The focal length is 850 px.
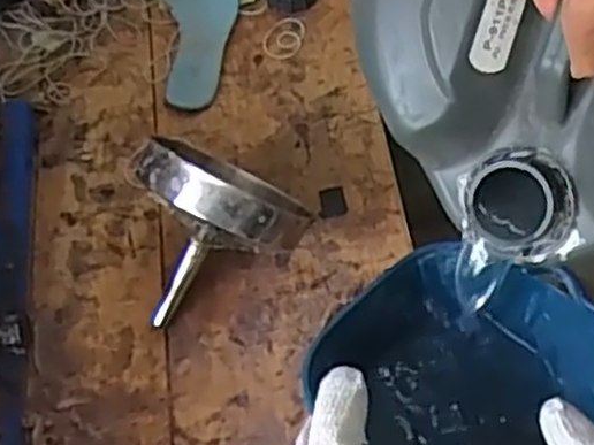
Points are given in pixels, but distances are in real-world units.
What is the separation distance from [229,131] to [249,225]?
8.60 inches

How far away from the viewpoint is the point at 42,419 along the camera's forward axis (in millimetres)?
718

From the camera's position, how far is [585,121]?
0.521m

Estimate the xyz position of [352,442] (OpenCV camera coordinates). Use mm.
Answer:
(32, 127, 490)

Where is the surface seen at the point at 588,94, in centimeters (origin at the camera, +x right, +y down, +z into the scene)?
(18.4, -8.0, 52.3)

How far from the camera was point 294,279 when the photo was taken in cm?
77.0

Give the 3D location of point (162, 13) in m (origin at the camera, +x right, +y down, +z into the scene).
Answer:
(-0.154, -0.241, 0.976)

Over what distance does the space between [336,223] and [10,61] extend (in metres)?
0.426

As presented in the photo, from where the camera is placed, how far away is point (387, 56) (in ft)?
1.777

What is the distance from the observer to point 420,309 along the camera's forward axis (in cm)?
62.9

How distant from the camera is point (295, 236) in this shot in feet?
2.354

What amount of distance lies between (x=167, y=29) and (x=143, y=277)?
0.320 metres

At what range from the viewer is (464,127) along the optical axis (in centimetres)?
54.7

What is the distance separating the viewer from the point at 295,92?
2.947 ft

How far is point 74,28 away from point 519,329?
24.85 inches

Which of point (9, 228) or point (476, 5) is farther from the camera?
point (9, 228)

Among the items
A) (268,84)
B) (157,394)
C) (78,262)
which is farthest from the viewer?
(268,84)

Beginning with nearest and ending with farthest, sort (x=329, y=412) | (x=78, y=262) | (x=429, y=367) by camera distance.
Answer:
(x=329, y=412), (x=429, y=367), (x=78, y=262)

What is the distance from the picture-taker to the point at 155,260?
31.54 inches

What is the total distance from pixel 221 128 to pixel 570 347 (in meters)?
0.441

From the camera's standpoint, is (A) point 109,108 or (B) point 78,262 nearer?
(B) point 78,262

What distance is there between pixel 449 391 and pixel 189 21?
1.799ft

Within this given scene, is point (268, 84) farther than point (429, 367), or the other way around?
point (268, 84)
